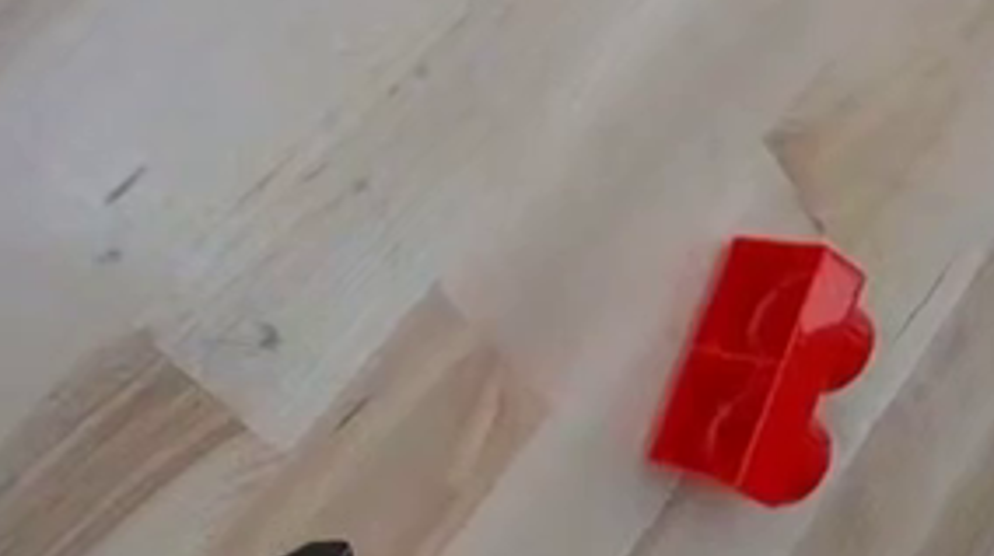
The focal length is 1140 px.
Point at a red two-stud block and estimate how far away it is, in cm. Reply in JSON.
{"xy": [785, 333], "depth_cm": 27.3}
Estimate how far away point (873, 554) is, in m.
0.341
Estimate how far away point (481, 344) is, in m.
0.258
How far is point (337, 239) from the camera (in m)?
0.237
